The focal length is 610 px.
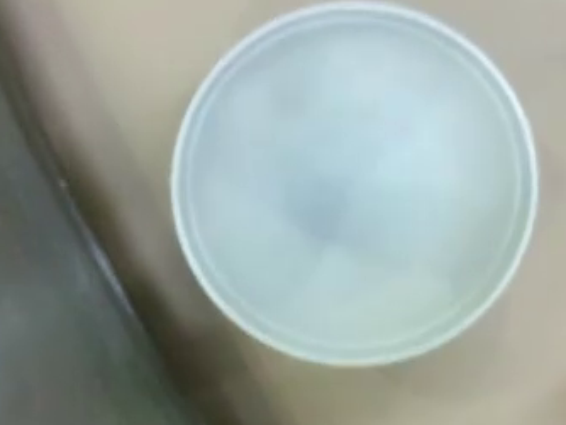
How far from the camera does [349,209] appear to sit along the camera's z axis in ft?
0.758

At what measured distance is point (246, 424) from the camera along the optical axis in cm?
24.2

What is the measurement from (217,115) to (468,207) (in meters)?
0.102

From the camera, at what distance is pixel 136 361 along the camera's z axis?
22.7 centimetres

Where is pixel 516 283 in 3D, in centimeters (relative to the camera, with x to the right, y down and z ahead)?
(9.7, 2.9, 24.2)

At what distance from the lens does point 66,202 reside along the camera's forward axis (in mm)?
217

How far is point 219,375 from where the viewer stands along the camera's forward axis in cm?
23.8

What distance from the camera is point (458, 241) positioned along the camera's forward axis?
0.234m

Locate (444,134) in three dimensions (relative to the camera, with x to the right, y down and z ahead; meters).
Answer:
(0.061, -0.030, 0.227)

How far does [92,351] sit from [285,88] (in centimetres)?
12.2

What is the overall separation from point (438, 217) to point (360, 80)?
0.199 feet

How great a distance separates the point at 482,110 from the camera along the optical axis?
224 millimetres

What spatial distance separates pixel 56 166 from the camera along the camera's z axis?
21.5 cm

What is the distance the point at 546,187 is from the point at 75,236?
18.6cm

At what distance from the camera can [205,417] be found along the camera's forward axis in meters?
0.237

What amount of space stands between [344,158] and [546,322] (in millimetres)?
115

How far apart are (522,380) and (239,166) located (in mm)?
153

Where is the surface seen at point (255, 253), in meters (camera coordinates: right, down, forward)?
(-0.010, 0.015, 0.227)
